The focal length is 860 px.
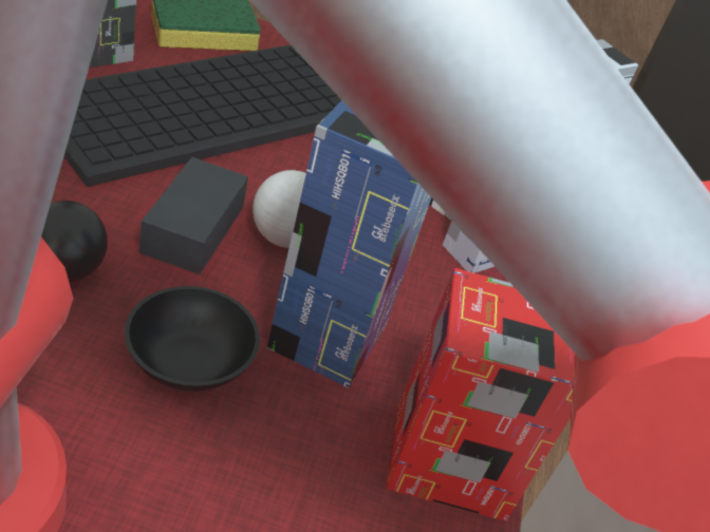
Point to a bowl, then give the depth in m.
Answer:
(191, 338), 0.581 m

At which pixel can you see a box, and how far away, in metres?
[192, 215], 0.629 metres

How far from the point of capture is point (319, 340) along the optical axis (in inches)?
22.39

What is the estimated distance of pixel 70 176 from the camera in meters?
0.683

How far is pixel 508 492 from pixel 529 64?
0.355 metres

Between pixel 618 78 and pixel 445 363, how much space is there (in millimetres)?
239

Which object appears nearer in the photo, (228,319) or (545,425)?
(545,425)

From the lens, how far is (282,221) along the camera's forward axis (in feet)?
2.091

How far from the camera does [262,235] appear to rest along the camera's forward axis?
0.681 m

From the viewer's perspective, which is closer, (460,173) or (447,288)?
(460,173)

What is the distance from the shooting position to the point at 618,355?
0.255m

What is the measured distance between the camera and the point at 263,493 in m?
0.510

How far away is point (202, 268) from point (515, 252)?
0.420m

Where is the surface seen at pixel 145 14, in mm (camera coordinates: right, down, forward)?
(-222, -267, 903)

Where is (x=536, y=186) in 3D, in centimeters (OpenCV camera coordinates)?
(4.8, -2.1, 22.7)

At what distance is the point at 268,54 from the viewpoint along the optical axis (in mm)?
862

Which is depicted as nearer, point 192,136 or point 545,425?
point 545,425

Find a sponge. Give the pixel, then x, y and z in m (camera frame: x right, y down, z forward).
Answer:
(205, 24), at (-0.150, -0.243, 0.860)

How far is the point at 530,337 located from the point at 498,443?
0.066 m

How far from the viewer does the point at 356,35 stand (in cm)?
20.9
